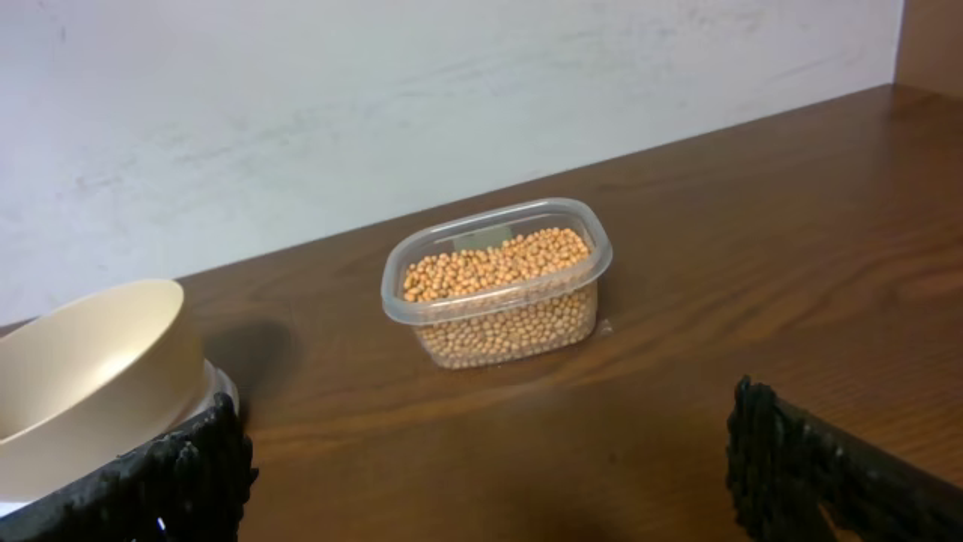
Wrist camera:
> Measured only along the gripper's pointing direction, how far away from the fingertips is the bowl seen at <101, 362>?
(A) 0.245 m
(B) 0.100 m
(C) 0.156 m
A
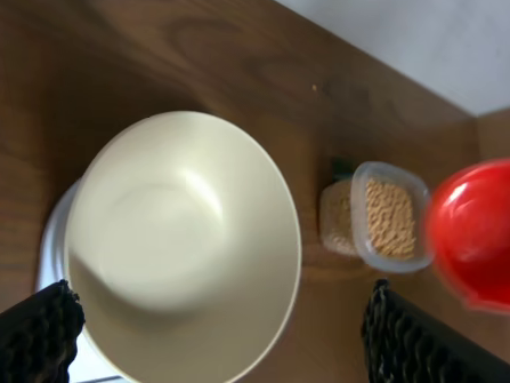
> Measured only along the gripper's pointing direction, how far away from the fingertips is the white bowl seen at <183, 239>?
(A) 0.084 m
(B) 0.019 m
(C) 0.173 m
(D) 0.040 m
C
